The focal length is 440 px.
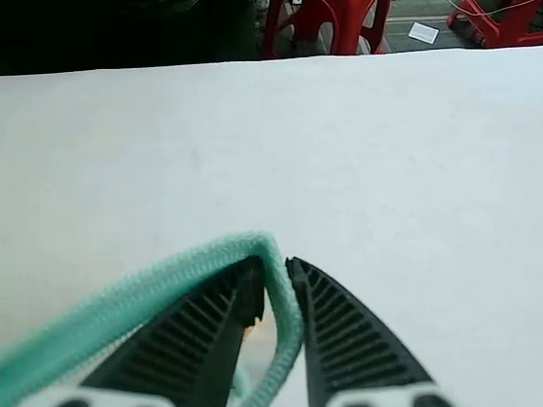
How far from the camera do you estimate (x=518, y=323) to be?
0.937ft

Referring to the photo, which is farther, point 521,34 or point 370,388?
point 521,34

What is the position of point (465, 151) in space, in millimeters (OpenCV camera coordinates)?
(148, -40, 331)

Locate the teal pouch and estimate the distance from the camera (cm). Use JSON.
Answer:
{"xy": [149, 299], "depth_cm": 11.7}

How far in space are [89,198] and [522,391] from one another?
307 mm

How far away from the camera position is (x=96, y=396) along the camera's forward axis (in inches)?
3.23

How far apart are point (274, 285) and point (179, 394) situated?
50 mm

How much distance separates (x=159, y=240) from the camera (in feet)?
0.96

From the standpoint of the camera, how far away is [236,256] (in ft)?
0.43

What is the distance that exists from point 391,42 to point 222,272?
1491 millimetres

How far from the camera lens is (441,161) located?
32.7 centimetres

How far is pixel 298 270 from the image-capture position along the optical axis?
135 mm

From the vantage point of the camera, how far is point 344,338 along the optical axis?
10.2 cm

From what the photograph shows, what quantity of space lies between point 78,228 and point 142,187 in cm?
4.8

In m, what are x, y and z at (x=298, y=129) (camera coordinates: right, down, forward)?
(0.020, -0.056, 0.330)

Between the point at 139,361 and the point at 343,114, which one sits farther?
the point at 343,114

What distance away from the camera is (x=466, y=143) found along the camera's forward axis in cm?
33.4
